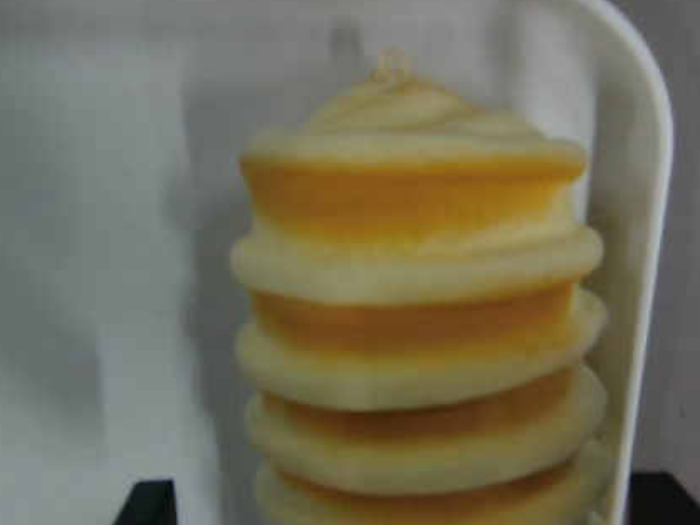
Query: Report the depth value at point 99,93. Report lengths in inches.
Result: 5.8
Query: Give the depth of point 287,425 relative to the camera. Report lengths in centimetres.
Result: 13.4
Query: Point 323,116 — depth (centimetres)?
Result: 13.3
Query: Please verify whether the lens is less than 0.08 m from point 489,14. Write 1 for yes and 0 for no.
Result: 0
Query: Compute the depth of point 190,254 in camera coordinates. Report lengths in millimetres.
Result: 160
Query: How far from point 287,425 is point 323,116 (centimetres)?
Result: 5.3
